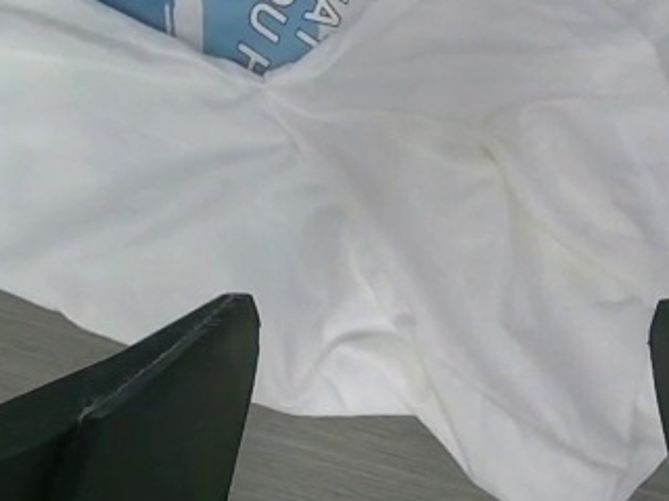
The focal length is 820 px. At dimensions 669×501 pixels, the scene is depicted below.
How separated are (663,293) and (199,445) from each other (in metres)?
0.200

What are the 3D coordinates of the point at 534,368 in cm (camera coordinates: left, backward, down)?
(-7.0, -28.2, 4.1)

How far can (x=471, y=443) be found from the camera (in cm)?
27.9

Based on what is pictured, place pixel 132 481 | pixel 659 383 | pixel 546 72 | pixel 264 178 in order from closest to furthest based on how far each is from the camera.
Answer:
pixel 132 481, pixel 659 383, pixel 546 72, pixel 264 178

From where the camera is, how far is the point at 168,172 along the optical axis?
0.290 m

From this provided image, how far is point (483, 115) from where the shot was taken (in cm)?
26.0

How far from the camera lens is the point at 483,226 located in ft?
0.892

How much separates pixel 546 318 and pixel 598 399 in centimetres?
3.6

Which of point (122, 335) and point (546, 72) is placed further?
point (122, 335)

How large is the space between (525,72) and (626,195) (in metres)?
0.054

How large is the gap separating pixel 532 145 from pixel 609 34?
0.048 meters

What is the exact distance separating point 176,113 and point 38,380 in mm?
108

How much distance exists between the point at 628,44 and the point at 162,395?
214 mm

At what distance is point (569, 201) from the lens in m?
0.269

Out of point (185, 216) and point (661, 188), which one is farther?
point (185, 216)

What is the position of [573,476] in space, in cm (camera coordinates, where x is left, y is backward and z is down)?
(-8.3, -27.9, 7.9)

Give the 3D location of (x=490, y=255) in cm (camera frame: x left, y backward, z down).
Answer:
(-5.3, -27.4, 0.2)

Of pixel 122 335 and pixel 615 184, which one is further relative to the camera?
pixel 122 335

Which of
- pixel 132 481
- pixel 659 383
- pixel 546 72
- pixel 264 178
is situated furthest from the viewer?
pixel 264 178

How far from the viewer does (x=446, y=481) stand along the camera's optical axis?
1.004 feet

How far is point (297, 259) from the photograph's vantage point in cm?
28.8

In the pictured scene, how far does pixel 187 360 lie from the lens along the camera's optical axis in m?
0.119

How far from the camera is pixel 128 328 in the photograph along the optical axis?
0.301 metres
